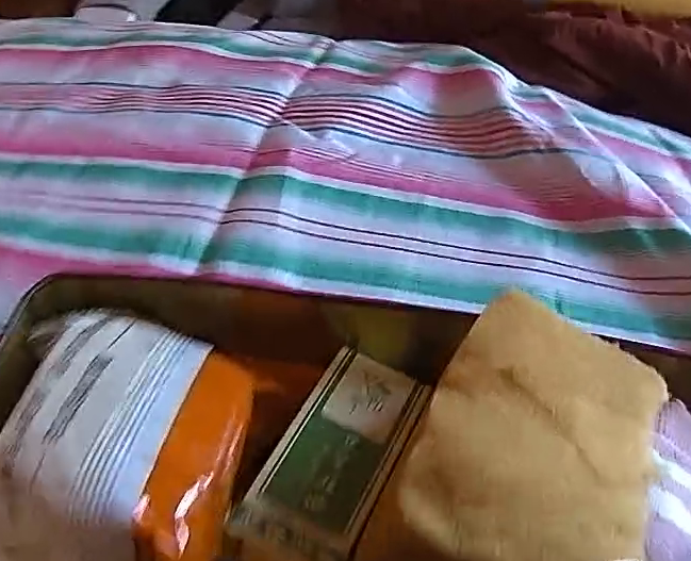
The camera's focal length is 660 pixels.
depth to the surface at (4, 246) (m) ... 0.261
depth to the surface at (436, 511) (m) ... 0.120
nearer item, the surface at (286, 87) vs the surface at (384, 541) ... surface at (384, 541)
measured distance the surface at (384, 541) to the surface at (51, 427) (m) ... 0.079
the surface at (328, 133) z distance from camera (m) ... 0.326
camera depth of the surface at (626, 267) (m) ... 0.276
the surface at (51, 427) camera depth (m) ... 0.135
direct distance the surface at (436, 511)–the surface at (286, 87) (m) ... 0.287
